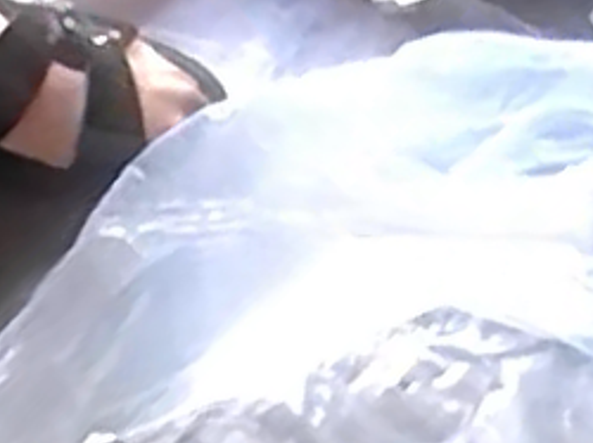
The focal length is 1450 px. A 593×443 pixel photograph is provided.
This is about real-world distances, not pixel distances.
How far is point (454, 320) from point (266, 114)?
0.561ft

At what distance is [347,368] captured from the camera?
23.92 inches

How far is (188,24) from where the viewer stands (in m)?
0.72

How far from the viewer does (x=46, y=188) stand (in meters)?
0.63

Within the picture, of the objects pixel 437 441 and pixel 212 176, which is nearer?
pixel 212 176

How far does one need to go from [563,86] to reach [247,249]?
13.8 centimetres

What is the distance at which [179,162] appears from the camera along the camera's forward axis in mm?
479

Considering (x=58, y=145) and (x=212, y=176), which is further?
(x=58, y=145)

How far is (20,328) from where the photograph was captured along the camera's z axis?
46.1cm

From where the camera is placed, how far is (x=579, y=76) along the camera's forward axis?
1.597 ft

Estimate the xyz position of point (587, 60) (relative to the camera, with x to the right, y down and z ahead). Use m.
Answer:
(0.096, -0.053, 0.486)

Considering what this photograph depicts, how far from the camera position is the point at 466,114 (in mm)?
488

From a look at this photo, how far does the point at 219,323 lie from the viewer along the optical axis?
0.59 metres

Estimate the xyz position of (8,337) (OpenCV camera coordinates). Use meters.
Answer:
(-0.093, 0.038, 0.462)

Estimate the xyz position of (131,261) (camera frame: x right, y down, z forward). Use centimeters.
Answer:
(-5.3, 1.3, 45.9)

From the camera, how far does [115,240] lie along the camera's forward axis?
0.46m

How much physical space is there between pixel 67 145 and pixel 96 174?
0.02m

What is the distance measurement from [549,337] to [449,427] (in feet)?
0.19

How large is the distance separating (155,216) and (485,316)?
0.20m

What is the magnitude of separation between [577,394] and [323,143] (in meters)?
0.18
